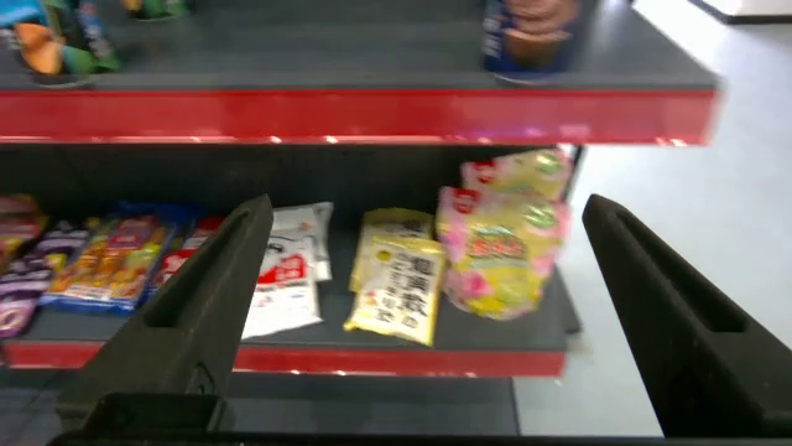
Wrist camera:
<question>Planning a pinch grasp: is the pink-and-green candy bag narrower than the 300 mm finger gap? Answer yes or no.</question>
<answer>yes</answer>
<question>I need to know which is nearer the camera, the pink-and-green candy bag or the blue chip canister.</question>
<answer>the blue chip canister</answer>
